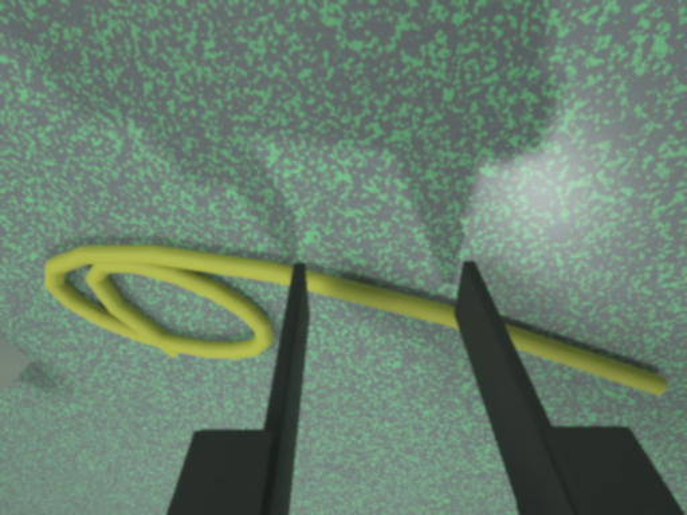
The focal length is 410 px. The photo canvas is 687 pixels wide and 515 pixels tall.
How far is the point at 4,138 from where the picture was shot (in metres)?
0.12

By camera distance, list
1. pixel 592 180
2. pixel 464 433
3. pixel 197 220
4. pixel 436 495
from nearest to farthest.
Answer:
pixel 592 180
pixel 197 220
pixel 464 433
pixel 436 495

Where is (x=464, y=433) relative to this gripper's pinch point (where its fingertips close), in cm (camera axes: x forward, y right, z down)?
(6.1, 4.3, 6.9)

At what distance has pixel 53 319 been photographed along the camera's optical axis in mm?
179

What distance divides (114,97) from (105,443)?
0.22 meters

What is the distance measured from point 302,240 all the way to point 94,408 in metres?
0.18

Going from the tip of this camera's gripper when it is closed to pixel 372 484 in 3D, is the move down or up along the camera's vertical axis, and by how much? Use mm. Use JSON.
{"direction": "down", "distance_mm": 117}

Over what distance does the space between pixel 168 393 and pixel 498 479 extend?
0.553ft

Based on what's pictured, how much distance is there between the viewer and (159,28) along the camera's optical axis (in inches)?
3.89

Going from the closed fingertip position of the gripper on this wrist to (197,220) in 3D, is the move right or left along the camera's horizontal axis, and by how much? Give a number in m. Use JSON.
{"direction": "left", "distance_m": 0.059}

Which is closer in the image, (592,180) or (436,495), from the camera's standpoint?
(592,180)

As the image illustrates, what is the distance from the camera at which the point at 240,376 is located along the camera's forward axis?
18.3 centimetres

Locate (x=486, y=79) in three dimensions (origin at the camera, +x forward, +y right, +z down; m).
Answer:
(0.094, 0.033, -0.041)

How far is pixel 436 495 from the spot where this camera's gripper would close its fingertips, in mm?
162

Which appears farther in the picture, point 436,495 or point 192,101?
point 436,495

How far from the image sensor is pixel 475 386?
16.2cm

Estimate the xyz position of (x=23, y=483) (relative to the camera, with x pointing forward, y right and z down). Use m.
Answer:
(0.318, -0.249, 0.176)

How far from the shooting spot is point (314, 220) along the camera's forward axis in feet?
0.41

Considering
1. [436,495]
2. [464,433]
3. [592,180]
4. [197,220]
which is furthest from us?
[436,495]

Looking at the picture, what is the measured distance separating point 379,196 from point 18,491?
40.5 centimetres

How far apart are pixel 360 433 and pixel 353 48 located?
16.8 cm

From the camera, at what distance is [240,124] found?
110mm

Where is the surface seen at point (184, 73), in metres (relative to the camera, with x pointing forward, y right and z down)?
(0.104, -0.041, -0.047)

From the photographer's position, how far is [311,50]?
96 millimetres

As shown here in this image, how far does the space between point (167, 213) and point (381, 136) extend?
0.07m

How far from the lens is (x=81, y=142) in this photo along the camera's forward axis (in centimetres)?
12.2
